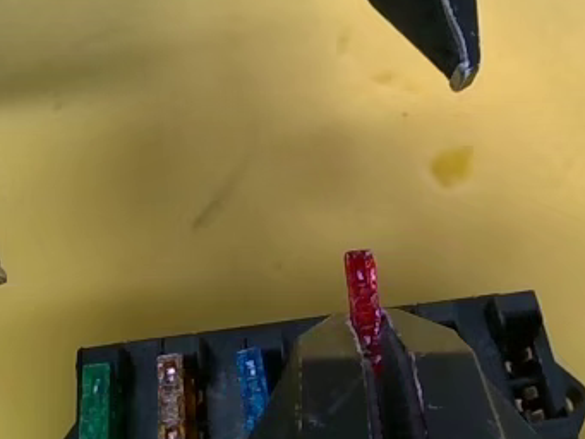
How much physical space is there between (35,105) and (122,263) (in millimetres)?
64

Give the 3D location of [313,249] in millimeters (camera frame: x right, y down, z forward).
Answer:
(5, 8, 169)

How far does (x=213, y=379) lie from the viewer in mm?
123

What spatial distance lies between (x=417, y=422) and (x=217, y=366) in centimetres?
6.3

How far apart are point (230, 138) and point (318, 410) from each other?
132 mm

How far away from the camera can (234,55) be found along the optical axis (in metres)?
0.207

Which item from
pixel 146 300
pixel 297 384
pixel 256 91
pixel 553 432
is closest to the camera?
pixel 297 384

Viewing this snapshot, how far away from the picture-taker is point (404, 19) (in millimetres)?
118

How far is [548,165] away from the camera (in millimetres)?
178

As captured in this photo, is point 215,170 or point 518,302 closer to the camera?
point 518,302

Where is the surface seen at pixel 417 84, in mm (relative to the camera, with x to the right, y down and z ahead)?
(36, -39, 196)

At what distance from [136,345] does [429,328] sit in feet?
0.211

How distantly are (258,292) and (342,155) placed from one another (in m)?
0.047

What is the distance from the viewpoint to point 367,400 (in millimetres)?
69

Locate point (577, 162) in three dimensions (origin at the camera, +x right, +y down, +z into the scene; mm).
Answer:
(76, -15, 178)

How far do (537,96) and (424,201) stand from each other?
4.9 centimetres

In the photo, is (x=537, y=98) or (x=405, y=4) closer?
(x=405, y=4)

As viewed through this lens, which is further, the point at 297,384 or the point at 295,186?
the point at 295,186

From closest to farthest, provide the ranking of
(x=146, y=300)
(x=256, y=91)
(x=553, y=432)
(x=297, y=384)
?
(x=297, y=384)
(x=553, y=432)
(x=146, y=300)
(x=256, y=91)

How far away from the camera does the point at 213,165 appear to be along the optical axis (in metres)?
0.186

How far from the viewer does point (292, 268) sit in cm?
16.7

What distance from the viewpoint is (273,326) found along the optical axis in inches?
5.14

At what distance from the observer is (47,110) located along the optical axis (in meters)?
0.200
